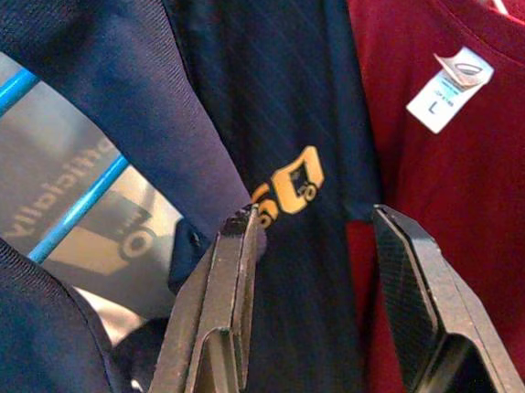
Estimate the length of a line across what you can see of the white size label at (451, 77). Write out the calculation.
Real size: about 5.6 cm
Edge pixels: (415, 117), (474, 54)
Apparent size = sqrt((474 - 415)^2 + (117 - 54)^2) = 86 px
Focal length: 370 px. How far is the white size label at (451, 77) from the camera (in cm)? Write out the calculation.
Depth = focal length * real size / apparent size = 370 * 5.6 / 86 = 24.1 cm
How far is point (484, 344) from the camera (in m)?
0.066
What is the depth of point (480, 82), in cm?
23.5
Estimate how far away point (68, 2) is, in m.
0.101
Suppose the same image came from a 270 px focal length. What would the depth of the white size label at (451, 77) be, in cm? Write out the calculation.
Depth = focal length * real size / apparent size = 270 * 5.6 / 86 = 17.6 cm
